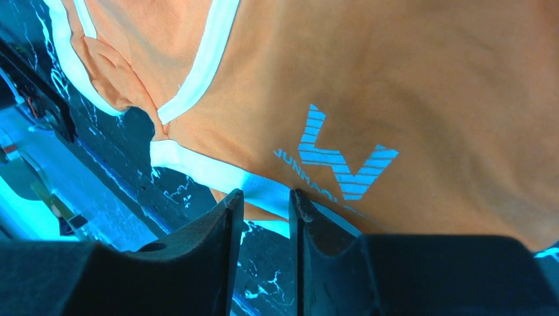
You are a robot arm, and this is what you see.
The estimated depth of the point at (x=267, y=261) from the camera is 21.9 centimetres.
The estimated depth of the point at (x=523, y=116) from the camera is 7.7 centimetres.
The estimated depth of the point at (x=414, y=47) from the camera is 8.3 centimetres.
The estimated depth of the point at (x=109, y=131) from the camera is 26.4 centimetres.
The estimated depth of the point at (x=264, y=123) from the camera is 13.4 centimetres.
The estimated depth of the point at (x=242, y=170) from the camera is 16.1 centimetres.
